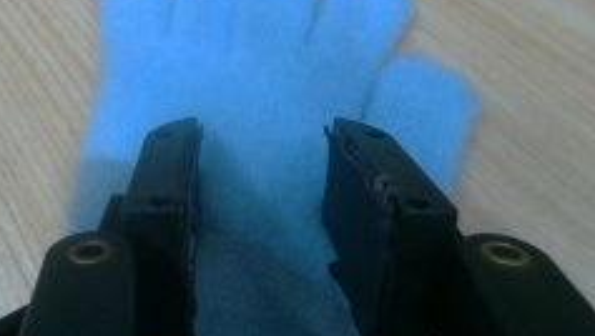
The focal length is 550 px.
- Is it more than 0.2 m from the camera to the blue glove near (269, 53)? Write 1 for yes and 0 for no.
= 0
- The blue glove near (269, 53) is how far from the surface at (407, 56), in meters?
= 0.031
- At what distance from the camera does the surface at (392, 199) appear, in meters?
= 0.075
